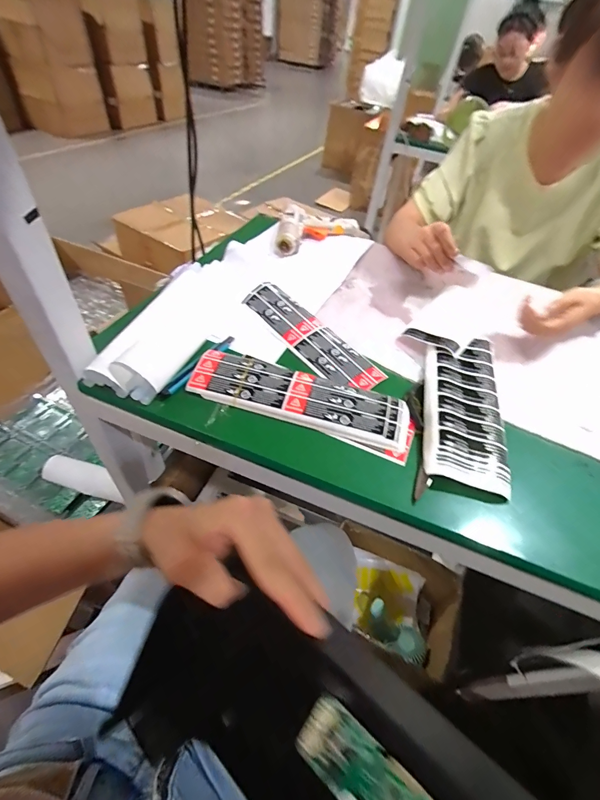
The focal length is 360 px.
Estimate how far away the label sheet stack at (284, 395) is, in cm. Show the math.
Endpoints: (193, 369), (408, 430)
Actual size ≈ 27.6 cm
Size in the image = sqrt((408 - 193)^2 + (430 - 369)^2) = 223 px
Distance from the camera = focal length * actual size / size in the image = 360 * 27.6 / 223 = 44.6 cm
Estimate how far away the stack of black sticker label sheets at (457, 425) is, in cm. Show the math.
Endpoints: (409, 327), (418, 498)
Actual size ≈ 21.8 cm
Size in the image = sqrt((418 - 409)^2 + (498 - 327)^2) = 171 px
Distance from the camera = focal length * actual size / size in the image = 360 * 21.8 / 171 = 45.9 cm
